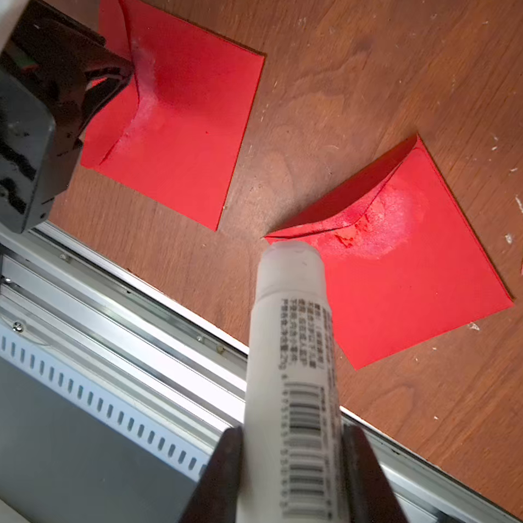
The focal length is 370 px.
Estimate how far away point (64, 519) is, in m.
0.409
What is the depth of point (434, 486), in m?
0.270
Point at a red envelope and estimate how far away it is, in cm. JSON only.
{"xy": [412, 278], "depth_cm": 22.5}
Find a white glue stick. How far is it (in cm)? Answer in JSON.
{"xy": [291, 518], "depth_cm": 6.8}
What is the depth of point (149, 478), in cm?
34.8
